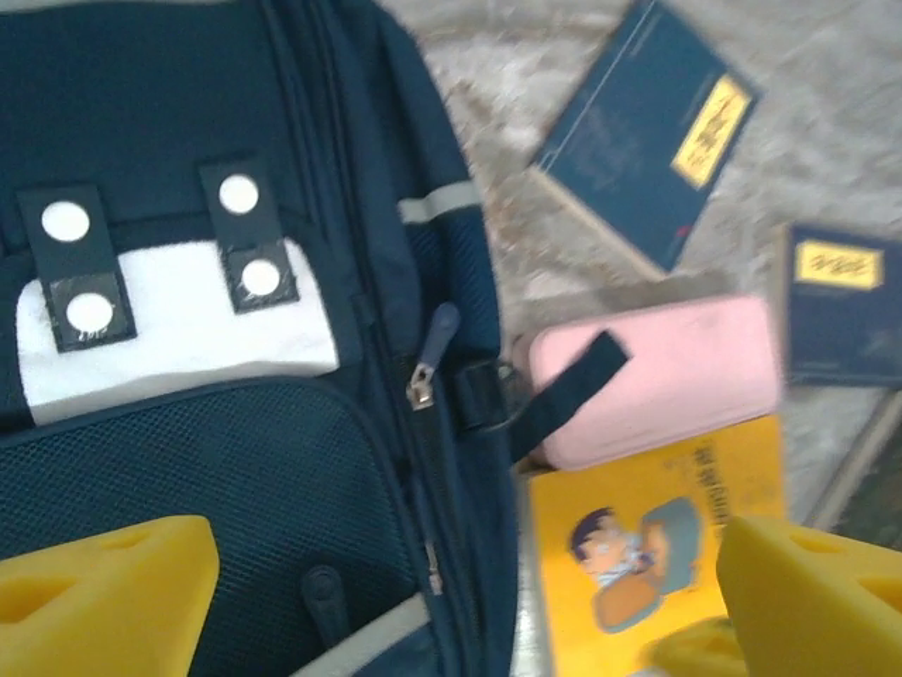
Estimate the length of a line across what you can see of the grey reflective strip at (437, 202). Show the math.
Real size ≈ 3.8 cm
Edges: (402, 215), (476, 190)
Size in pixels = √((476 - 402)² + (215 - 190)²) = 78 px
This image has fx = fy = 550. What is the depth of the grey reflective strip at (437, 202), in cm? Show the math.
Distance = focal length · real size / size in pixels = 550 · 3.8 / 78 = 26.8 cm
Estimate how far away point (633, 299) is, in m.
0.396
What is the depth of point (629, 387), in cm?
35.6
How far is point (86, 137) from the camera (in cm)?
21.2
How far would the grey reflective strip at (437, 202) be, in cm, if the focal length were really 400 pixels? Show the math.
Distance = focal length · real size / size in pixels = 400 · 3.8 / 78 = 19.5 cm
